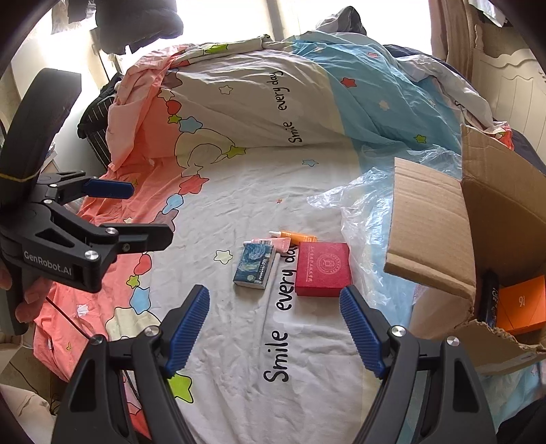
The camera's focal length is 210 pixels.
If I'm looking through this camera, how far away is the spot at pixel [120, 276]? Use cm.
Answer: 33.5 cm
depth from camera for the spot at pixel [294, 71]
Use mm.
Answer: 382 mm
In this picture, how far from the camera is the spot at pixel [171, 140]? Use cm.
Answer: 50.8 cm
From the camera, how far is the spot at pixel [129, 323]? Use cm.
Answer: 27.4 cm
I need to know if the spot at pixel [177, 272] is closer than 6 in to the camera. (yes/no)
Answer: No
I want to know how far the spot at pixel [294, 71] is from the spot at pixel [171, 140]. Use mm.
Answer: 381 mm
